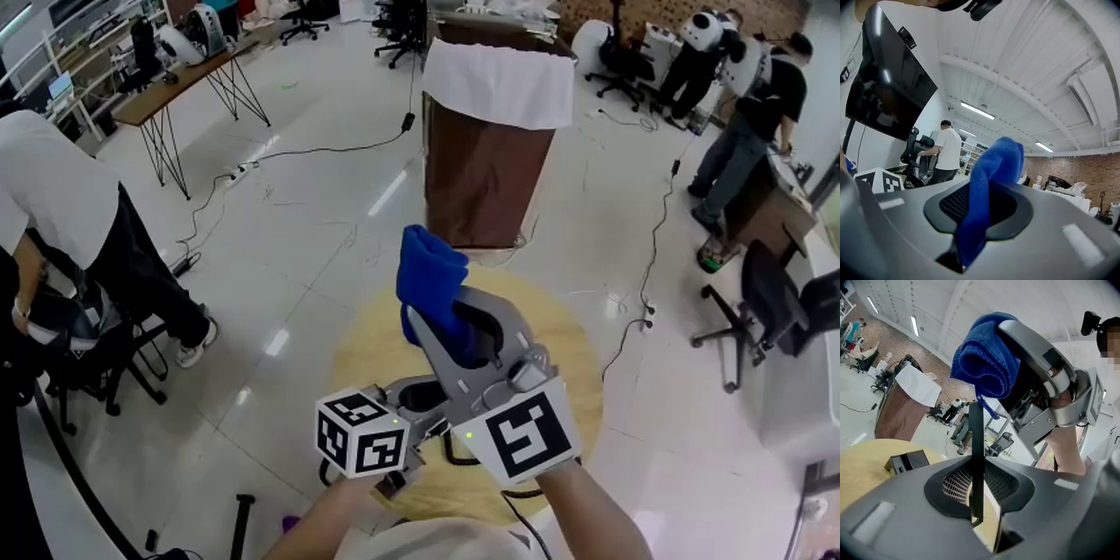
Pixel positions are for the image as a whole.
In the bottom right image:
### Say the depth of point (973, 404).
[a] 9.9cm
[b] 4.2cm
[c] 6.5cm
a

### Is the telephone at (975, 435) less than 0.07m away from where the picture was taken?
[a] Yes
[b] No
b

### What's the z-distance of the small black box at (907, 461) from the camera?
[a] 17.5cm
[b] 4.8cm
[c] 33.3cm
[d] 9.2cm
a

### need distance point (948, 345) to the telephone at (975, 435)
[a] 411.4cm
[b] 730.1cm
a

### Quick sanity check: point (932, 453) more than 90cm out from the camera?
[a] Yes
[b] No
b

